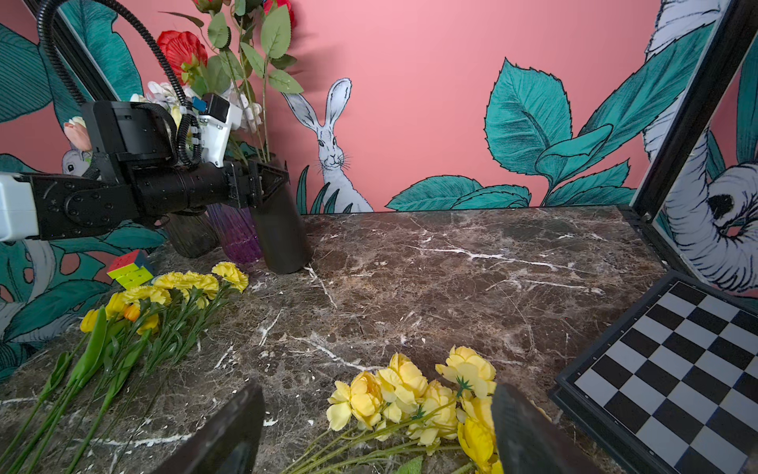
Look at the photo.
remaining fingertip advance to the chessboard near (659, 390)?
~12.0 centimeters

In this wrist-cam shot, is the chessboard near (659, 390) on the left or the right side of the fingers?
right

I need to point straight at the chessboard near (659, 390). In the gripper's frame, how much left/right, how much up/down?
29.0 centimeters to the right, then 15.9 centimeters down

